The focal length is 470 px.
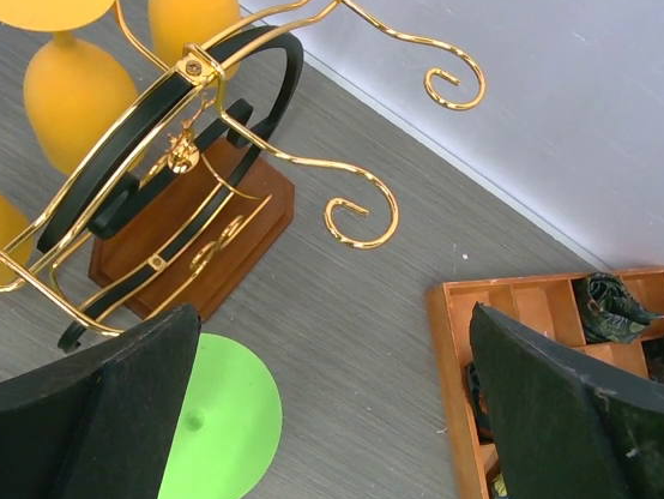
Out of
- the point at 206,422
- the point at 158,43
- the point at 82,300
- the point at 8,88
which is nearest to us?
the point at 206,422

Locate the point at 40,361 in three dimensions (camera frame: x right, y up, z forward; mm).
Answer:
(-265, -102, 425)

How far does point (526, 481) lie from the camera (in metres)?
0.10

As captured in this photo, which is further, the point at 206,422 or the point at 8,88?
the point at 8,88

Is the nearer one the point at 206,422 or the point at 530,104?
the point at 206,422

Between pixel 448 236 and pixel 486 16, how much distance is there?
9.79 inches

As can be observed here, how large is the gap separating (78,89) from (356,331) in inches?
13.58

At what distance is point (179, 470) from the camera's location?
0.632ft

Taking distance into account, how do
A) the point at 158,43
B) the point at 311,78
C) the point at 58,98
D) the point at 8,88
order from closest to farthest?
the point at 58,98 < the point at 158,43 < the point at 8,88 < the point at 311,78

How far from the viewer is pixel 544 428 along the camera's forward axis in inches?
3.71

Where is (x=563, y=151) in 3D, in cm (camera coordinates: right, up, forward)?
(27.6, 11.6, 55.4)

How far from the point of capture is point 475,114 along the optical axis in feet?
1.90

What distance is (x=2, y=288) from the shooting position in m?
0.20

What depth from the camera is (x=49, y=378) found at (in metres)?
0.09

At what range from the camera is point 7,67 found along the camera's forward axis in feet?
1.64

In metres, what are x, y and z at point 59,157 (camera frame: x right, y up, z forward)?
(-0.200, 0.067, 0.348)

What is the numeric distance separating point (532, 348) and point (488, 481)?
0.46 m

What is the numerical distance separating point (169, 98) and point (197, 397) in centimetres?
13.8

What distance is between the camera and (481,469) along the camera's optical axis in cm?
46.3

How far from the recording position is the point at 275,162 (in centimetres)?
55.2

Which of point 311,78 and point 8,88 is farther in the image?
point 311,78

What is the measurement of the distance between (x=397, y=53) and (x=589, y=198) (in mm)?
302

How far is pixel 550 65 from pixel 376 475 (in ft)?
1.50
